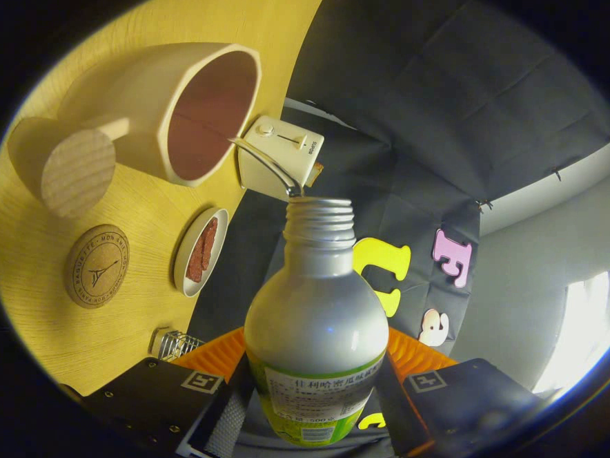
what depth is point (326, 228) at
The depth is 0.086 m.
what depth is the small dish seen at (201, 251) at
The depth is 0.397 m.
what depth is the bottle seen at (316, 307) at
The depth is 0.079 m.
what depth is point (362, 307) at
The depth is 0.083 m.
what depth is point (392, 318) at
The depth is 0.822 m.
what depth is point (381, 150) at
The depth is 1.016 m.
